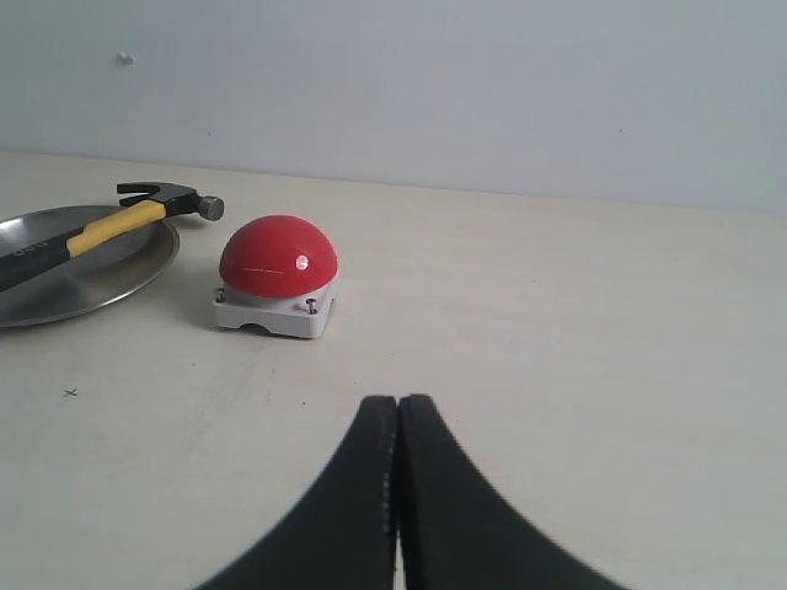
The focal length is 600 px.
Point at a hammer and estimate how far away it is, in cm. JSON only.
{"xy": [156, 202], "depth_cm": 56.9}
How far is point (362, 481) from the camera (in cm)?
8.5
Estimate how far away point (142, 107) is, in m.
0.742
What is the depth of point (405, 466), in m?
0.095
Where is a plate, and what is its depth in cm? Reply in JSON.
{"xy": [113, 271], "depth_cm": 54.2}
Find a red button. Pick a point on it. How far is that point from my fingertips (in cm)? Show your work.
Where the fingertips would meet: at (399, 443), depth ≈ 12.0 cm
Red button: at (277, 257), depth ≈ 44.9 cm
Ahead = object depth − fingertip depth = 44.9 − 12.0 = 32.9 cm
Right of the fingertips ≈ -8.6 cm
Down from the fingertips ≈ -4.5 cm
Straight-line distance = √(ahead² + right² + down²) = √(32.9² + (-8.6)² + (-4.5)²) = 34.3 cm
